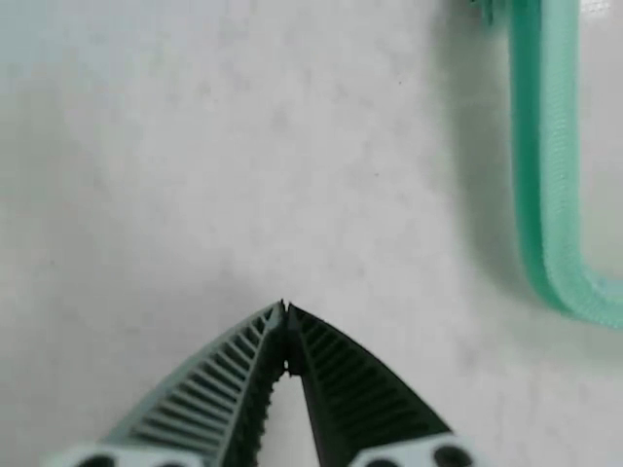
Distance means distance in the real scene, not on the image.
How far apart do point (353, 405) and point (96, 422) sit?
0.100 m

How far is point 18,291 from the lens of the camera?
153mm

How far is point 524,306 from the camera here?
14.8 centimetres

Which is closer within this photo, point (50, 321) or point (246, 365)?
point (246, 365)

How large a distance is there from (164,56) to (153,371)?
0.115 m

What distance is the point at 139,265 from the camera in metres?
0.154

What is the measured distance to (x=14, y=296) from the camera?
0.502ft

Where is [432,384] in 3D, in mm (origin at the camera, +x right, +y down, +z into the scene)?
(40, 50, 146)

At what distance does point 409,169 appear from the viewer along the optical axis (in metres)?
0.158

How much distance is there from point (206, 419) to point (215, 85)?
123 mm

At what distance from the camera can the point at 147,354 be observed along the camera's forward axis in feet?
0.490

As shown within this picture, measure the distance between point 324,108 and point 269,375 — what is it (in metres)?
0.099

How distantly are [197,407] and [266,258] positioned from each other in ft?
0.232

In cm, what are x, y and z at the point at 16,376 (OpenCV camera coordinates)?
(-10.0, 4.8, 14.9)

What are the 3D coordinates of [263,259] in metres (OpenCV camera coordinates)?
(-0.017, 0.009, 0.154)

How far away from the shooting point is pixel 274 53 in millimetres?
167

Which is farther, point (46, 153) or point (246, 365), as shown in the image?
point (46, 153)

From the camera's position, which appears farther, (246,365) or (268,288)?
(268,288)

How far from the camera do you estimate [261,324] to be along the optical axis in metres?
0.120

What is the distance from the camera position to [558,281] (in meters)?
0.136

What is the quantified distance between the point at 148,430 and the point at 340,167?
0.105m
